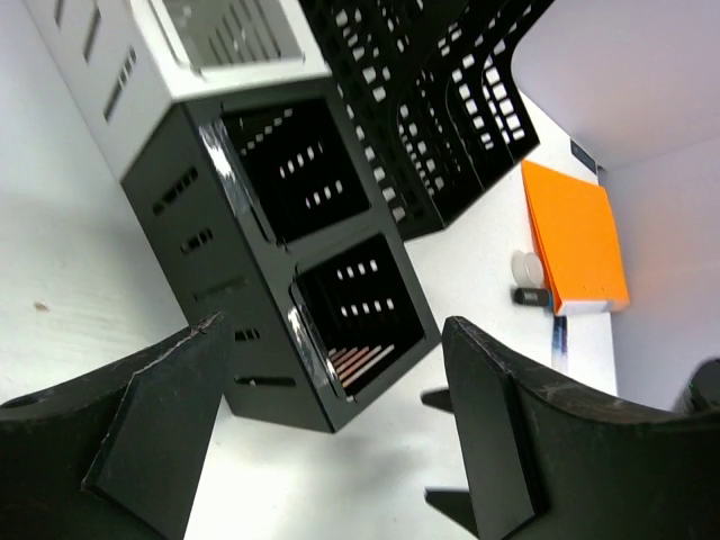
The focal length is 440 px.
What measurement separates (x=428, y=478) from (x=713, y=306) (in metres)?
0.642

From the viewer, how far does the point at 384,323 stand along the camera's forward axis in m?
0.315

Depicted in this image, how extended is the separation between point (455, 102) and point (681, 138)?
58.6 centimetres

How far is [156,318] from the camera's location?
312 millimetres

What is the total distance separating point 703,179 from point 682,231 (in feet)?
0.333

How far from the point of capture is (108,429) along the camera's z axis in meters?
0.077

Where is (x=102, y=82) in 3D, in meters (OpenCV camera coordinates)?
(-0.148, -0.114, 0.260)

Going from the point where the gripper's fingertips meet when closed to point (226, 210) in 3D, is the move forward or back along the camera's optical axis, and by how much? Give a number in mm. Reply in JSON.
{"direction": "forward", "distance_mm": 74}

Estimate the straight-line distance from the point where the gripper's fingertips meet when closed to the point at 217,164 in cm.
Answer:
11.7

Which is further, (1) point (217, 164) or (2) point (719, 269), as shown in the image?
(2) point (719, 269)

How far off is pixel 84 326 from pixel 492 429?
275mm

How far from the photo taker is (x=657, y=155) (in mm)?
878

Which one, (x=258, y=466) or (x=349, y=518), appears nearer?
(x=258, y=466)

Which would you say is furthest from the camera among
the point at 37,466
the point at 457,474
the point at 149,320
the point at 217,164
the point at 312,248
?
the point at 457,474

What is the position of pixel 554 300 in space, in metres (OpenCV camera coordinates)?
(0.298, 0.039, 0.648)

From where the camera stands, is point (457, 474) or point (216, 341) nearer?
point (216, 341)

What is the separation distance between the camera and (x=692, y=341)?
2.496 ft

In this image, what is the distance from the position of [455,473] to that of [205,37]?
470mm

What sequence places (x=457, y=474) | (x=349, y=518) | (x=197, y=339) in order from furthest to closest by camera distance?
1. (x=457, y=474)
2. (x=349, y=518)
3. (x=197, y=339)

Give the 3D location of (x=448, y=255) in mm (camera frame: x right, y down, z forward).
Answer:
(117, -22, 533)

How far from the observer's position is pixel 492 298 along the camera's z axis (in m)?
0.575

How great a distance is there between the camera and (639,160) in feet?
2.951

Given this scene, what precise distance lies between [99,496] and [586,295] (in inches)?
30.00

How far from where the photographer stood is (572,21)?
2.010 feet

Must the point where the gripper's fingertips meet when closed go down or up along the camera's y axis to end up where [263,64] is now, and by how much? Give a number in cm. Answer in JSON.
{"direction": "up", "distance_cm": 13.4}

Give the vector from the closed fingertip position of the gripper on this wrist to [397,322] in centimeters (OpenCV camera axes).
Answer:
(3.7, 1.6, 15.6)

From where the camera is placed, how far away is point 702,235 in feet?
2.584
